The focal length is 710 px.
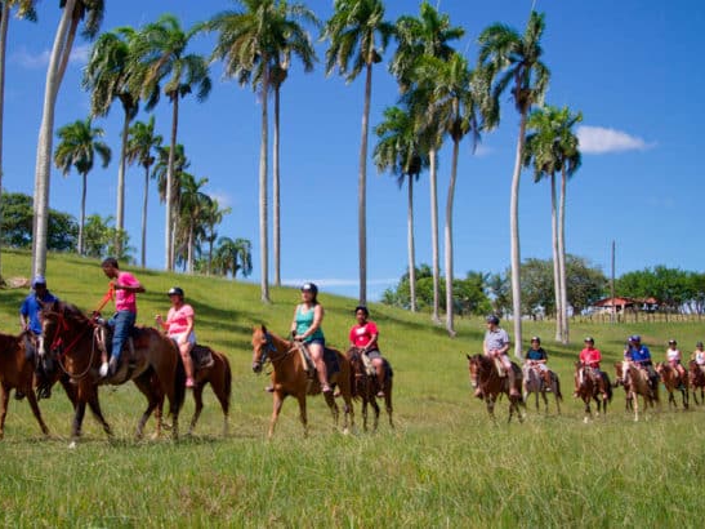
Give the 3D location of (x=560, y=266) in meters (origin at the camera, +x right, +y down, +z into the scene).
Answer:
(14.49, 0.14, 51.77)

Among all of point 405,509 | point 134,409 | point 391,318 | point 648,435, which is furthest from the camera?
point 391,318

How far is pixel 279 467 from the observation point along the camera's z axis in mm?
7068

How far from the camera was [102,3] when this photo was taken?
29359 mm

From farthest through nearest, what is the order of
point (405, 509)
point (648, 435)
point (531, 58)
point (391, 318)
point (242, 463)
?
point (391, 318) → point (531, 58) → point (648, 435) → point (242, 463) → point (405, 509)

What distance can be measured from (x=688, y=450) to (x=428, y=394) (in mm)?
15941

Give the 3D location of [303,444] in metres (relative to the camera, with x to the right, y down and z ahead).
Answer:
(-0.62, 2.27, 9.00)

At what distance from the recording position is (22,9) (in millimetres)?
29388

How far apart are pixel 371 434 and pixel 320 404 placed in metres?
9.82

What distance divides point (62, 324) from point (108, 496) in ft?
19.4

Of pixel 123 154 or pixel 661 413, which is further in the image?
pixel 123 154

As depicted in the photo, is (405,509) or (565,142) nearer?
(405,509)

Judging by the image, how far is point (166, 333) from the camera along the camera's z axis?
1315 centimetres

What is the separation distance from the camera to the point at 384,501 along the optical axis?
558cm

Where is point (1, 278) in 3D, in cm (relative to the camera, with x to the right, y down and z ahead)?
(-1725, 67, 3372)

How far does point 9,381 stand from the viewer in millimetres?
12239

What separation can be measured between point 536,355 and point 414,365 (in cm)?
948

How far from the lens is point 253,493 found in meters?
5.91

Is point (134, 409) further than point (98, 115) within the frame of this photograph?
No

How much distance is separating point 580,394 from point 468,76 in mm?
25290

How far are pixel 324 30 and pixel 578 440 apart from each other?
3553 centimetres

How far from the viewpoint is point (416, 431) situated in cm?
1158

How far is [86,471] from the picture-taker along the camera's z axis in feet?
22.0
